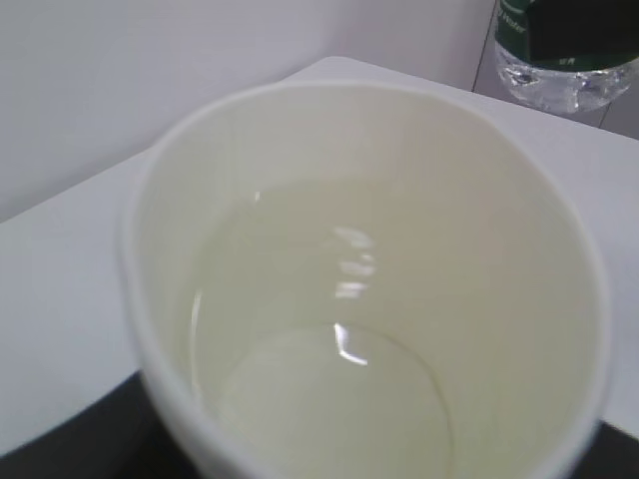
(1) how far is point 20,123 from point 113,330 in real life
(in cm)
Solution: The Euclidean distance from point 113,330 to point 20,123 measures 19.7 centimetres.
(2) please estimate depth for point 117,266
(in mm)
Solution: Point 117,266 sits 388 millimetres from the camera.
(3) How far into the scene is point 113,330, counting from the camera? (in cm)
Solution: From where the picture was taken, point 113,330 is about 34.0 centimetres away.
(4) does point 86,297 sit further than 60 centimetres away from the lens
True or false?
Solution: false
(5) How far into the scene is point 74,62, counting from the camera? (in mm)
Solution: Point 74,62 sits 421 millimetres from the camera.
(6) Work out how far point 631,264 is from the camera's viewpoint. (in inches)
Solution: The distance from the camera to point 631,264 is 16.7 inches.
